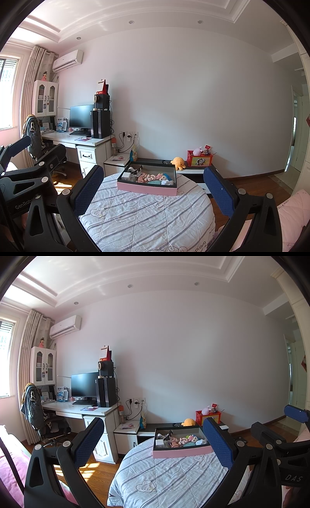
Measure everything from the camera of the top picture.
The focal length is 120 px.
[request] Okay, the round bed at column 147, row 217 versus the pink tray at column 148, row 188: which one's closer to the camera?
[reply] round bed
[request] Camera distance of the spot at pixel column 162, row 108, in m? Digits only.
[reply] 1.629
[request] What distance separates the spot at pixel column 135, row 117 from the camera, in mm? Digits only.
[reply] 1687
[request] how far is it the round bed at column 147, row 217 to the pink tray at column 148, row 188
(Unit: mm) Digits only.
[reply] 152
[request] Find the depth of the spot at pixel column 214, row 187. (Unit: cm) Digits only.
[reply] 9.1
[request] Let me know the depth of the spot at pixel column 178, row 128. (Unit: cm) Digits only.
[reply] 163.6
